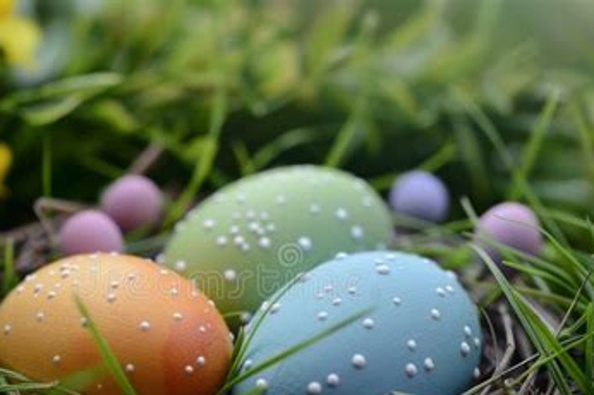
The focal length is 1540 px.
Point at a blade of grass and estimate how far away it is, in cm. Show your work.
Location: (203, 157)
Endpoints: (167, 225), (225, 90)
Span in the image = √((225 − 167)² + (225 − 90)²) = 147 px
Actual span ≈ 4.2 cm
Depth = focal length × actual span ÷ span in the image = 1540 × 4.2 ÷ 147 = 44.0 cm
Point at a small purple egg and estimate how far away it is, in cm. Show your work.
Location: (90, 234)
Endpoints: (60, 234), (121, 234)
Span in the image = 121 − 60 = 61 px
Actual span ≈ 1.6 cm
Depth = focal length × actual span ÷ span in the image = 1540 × 1.6 ÷ 61 = 40.4 cm
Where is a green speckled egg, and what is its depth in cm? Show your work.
Location: (275, 232)
Endpoints: (167, 265), (380, 198)
Span in the image = √((380 − 167)² + (265 − 198)²) = 223 px
Actual span ≈ 5.5 cm
Depth = focal length × actual span ÷ span in the image = 1540 × 5.5 ÷ 223 = 38.0 cm
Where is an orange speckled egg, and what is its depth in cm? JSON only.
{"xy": [129, 325], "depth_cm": 34.0}
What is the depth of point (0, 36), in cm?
42.8
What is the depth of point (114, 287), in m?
0.347
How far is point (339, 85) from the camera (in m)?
0.478
